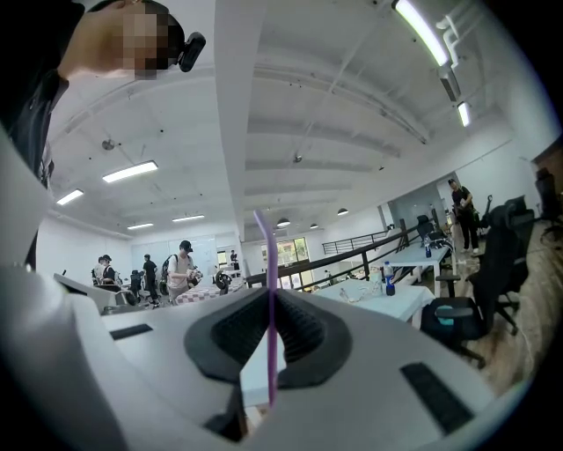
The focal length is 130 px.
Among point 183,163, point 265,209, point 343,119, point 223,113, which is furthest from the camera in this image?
point 265,209

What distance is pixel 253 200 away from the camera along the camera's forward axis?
5552 mm

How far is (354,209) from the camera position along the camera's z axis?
6.030 metres

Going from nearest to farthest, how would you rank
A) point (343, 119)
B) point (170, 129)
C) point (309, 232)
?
point (170, 129)
point (343, 119)
point (309, 232)

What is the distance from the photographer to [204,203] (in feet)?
15.674

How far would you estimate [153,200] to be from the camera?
12.106 ft

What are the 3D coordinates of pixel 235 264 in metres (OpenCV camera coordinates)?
(-1.800, 1.736, 5.601)

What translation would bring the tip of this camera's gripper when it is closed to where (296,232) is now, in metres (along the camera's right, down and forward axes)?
(1.248, 0.409, 7.794)

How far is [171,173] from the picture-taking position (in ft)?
9.517

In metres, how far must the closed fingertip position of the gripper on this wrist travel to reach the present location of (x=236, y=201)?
2.251

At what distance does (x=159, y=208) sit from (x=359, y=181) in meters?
8.651

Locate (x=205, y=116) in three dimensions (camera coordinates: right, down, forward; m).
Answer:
(-1.241, -1.907, 1.786)

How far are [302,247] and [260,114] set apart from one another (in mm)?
7170

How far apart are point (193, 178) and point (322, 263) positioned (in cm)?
392.7

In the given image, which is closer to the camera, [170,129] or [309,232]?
[170,129]

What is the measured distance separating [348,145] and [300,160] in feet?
7.016

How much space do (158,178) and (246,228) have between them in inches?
202.81

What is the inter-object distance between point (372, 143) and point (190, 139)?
4.771 m

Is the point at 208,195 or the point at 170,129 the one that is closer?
the point at 170,129

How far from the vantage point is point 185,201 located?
433.9 centimetres

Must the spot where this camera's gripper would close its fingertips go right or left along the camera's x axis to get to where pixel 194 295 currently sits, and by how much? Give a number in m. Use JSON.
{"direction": "left", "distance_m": 1.205}

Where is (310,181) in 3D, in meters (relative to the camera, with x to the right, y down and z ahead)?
(1.398, -1.747, 5.113)

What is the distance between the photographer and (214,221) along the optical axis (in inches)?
212.50

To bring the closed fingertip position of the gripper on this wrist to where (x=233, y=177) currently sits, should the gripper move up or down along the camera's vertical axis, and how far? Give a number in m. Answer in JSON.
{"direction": "up", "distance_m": 0.624}

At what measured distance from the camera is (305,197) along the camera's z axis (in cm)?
642.1

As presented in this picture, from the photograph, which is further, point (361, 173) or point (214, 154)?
point (361, 173)

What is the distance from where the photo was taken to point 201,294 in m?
1.720
